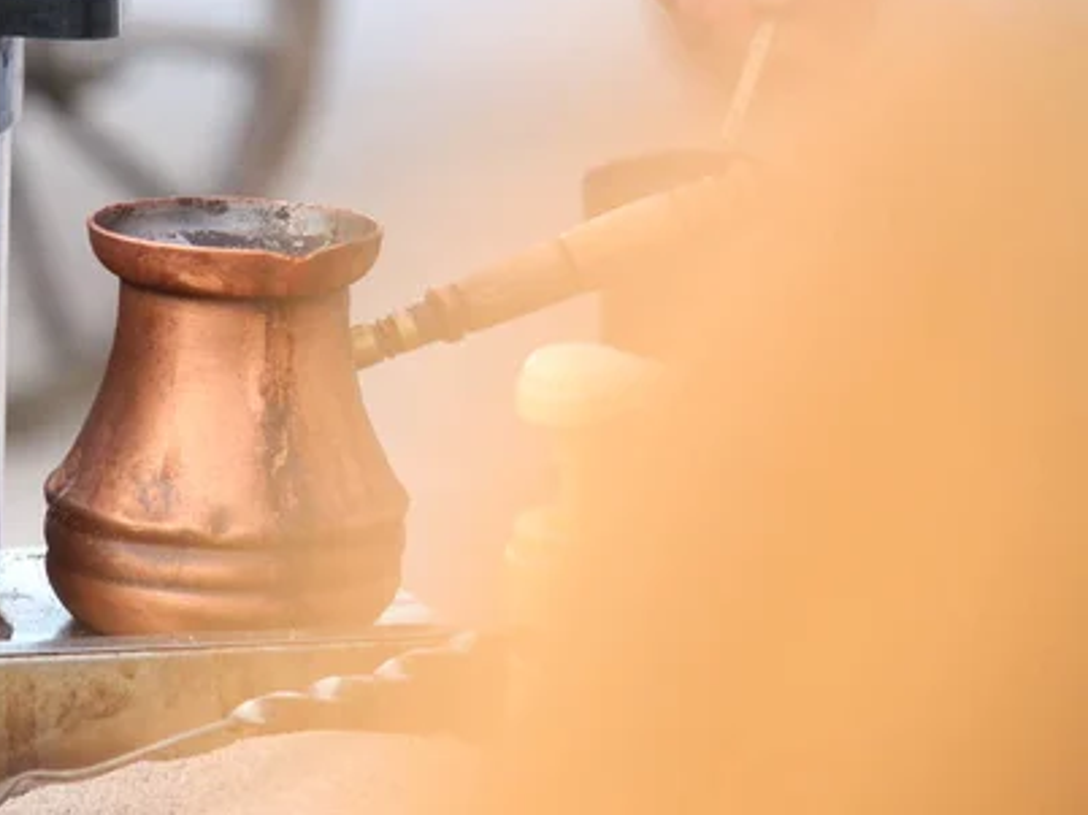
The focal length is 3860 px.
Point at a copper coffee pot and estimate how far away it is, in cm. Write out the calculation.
Position in the image: (280, 404)
Edge pixels: (47, 561), (740, 161)
Apparent size = √((740 − 47)² + (561 − 161)²) = 800 px
Actual size ≈ 20.0 cm
Depth = focal length × actual size ÷ apparent size = 3860 × 20.0 ÷ 800 = 96.5 cm
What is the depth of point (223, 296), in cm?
96.2
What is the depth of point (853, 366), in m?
0.647
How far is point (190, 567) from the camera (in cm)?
96.2
